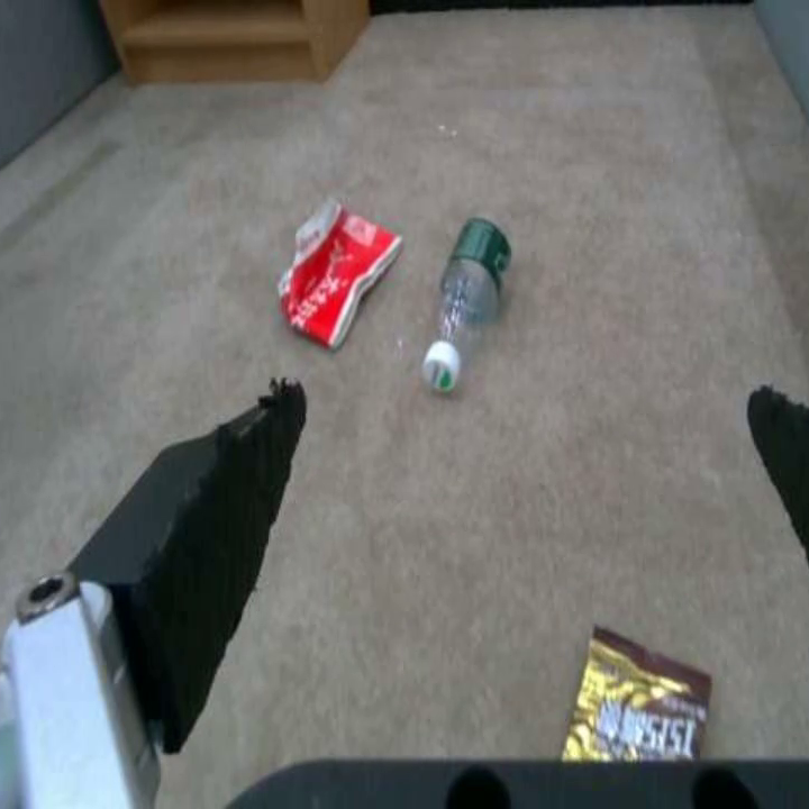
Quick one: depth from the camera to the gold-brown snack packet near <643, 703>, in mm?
334 mm or so.
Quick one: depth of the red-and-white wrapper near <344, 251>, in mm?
625 mm or so.
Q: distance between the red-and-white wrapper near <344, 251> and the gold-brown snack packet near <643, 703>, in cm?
Somewhere around 47.4 cm.
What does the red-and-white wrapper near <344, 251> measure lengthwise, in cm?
It's 14.9 cm long.
